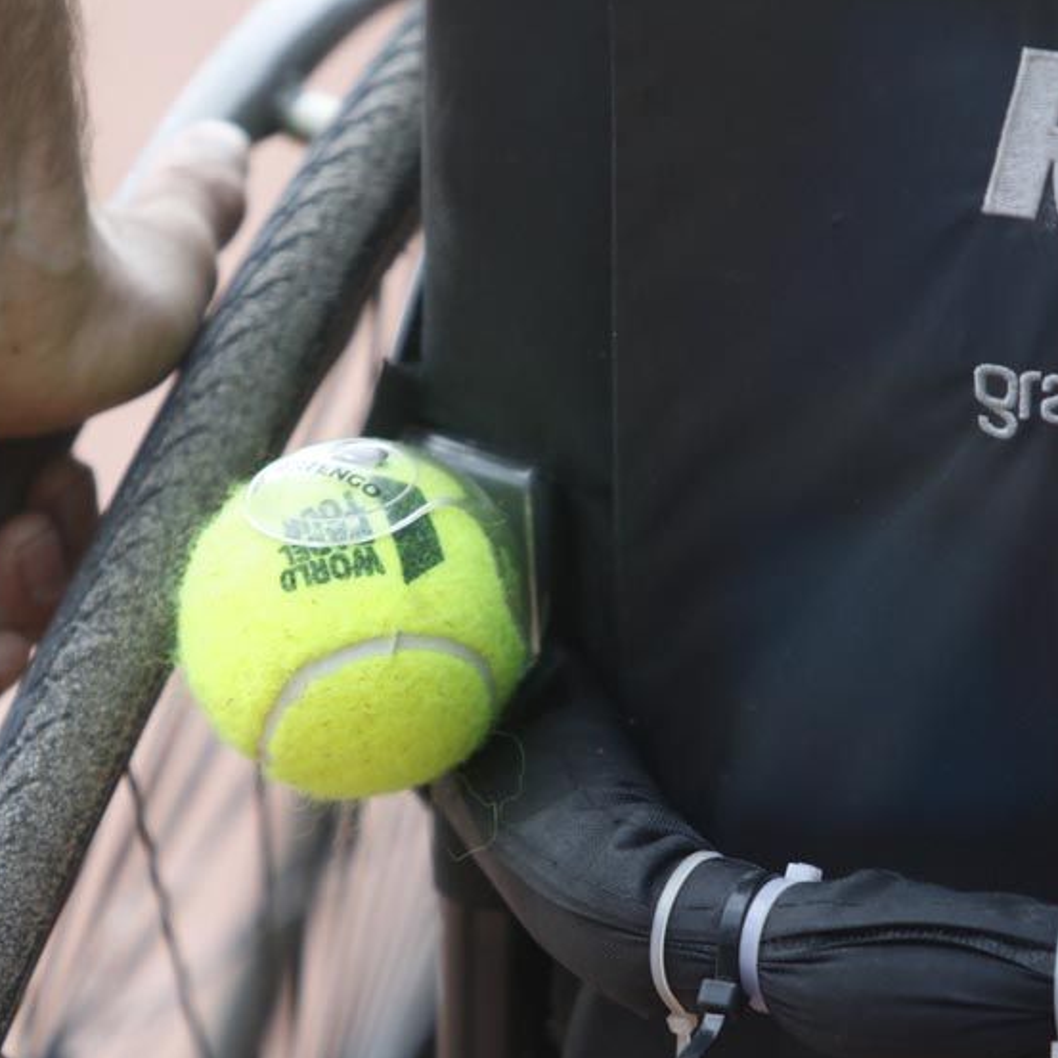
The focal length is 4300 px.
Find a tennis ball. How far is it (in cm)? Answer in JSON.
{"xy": [351, 620], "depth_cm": 80.7}
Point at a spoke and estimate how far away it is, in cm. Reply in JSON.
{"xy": [178, 955], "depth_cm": 96.6}
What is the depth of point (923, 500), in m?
0.794
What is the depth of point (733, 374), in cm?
80.6
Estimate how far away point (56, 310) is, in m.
0.872
